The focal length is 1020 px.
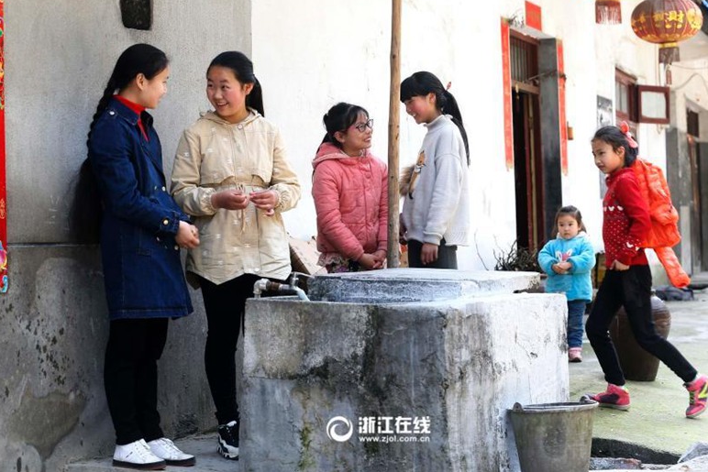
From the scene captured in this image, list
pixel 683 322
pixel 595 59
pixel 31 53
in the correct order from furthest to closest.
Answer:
1. pixel 595 59
2. pixel 683 322
3. pixel 31 53

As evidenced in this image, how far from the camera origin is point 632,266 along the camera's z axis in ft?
17.7

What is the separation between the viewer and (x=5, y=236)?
3800 millimetres

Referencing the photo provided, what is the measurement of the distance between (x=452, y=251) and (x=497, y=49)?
4.38 metres

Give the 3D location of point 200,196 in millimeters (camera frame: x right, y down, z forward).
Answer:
(-605, -155, 4021)

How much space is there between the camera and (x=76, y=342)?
4085mm

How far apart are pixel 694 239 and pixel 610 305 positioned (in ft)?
43.3

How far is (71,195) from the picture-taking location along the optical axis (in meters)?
4.08

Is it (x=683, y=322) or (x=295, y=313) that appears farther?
(x=683, y=322)

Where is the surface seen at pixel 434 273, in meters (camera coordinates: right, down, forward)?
(0.30, 0.14, 3.87)

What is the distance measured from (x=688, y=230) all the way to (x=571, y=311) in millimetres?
10240

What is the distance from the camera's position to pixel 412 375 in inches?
131

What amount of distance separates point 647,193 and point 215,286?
2554mm

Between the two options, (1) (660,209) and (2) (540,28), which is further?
(2) (540,28)

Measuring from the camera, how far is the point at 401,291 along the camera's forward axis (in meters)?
3.58

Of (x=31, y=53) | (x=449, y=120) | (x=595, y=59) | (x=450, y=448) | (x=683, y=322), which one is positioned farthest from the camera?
(x=595, y=59)

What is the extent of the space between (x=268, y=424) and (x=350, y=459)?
33 cm

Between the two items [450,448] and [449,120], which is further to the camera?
[449,120]

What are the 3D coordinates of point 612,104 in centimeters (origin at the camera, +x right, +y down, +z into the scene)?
(307, -156, 1219)

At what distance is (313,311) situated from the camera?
11.5 feet

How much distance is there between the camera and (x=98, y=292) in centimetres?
419

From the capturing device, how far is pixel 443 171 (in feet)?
16.1

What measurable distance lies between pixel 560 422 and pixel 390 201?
162 cm
